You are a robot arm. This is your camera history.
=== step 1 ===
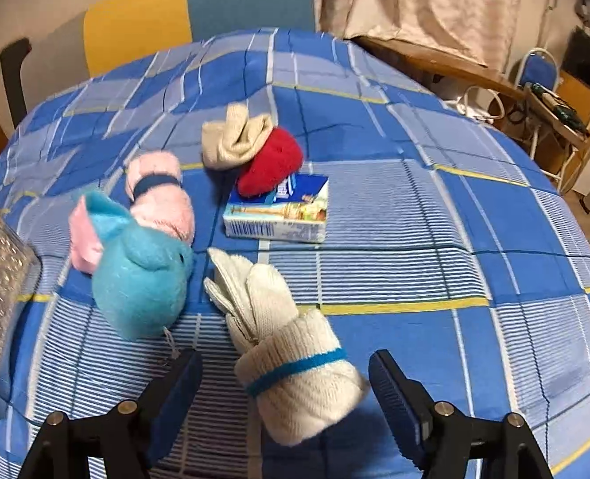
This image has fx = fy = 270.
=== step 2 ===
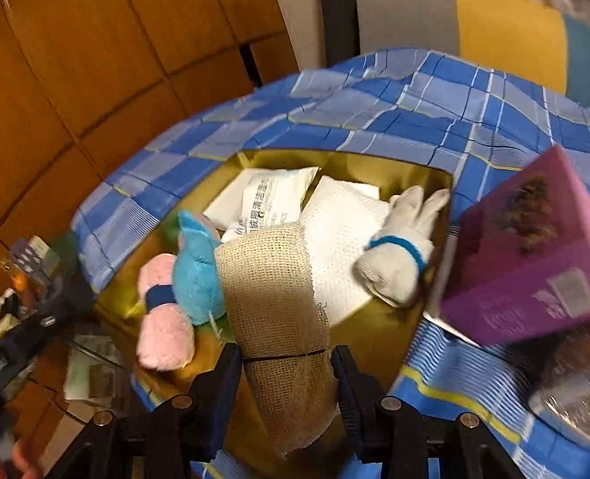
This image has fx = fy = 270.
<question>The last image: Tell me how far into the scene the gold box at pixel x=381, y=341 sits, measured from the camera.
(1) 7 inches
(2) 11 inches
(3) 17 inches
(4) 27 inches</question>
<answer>(1) 7 inches</answer>
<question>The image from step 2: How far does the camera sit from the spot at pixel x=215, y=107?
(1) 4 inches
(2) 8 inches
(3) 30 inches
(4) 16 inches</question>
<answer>(3) 30 inches</answer>
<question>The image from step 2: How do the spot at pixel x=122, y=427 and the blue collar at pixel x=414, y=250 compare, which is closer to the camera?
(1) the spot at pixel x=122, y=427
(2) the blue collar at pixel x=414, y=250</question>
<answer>(1) the spot at pixel x=122, y=427</answer>
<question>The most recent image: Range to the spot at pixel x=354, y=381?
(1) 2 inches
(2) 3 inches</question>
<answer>(2) 3 inches</answer>
